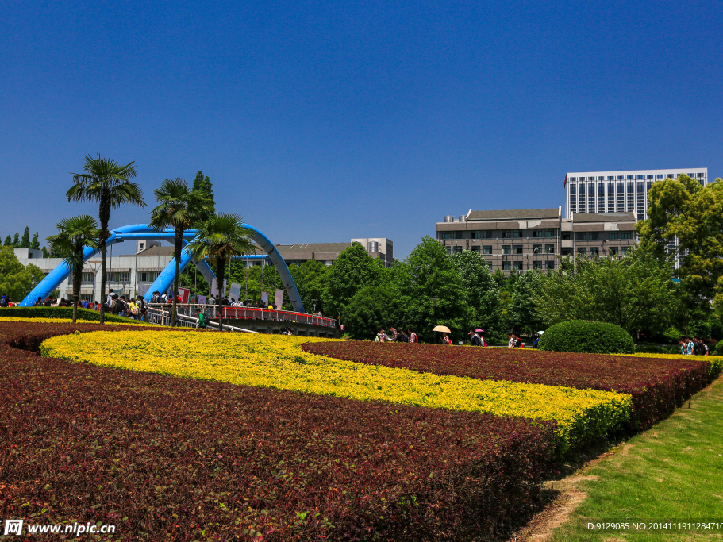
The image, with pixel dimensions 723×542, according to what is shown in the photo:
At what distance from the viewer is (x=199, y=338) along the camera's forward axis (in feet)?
51.0

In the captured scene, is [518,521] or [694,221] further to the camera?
[694,221]

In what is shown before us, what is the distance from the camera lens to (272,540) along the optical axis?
3235 mm

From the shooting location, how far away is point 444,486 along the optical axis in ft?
14.4

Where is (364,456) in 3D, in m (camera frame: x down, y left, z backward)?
(1.61, -0.03, -4.76)

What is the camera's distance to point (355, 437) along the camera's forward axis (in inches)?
211

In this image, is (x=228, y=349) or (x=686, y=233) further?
(x=686, y=233)

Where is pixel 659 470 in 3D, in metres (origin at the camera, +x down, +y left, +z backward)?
(2.95, -4.38, -8.18)

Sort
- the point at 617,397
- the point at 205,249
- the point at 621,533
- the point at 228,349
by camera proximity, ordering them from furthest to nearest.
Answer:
the point at 205,249, the point at 228,349, the point at 617,397, the point at 621,533

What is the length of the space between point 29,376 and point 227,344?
23.7ft

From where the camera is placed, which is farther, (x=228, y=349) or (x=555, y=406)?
(x=228, y=349)

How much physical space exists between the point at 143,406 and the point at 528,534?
4368 millimetres

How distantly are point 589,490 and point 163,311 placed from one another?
3161 cm

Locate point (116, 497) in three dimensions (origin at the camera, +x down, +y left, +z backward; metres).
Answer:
(1.46, 1.59, -3.54)

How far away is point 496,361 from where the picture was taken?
590 inches

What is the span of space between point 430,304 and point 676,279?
18.8m

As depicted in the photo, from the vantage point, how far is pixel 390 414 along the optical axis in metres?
6.60

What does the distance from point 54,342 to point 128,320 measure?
17.4 metres

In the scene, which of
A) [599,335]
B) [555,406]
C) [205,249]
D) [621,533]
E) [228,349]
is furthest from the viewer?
[205,249]

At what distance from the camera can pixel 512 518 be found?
19.3 feet

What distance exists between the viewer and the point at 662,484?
24.7 ft

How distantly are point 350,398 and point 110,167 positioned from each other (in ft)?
62.4

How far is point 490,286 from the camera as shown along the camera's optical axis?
5879cm
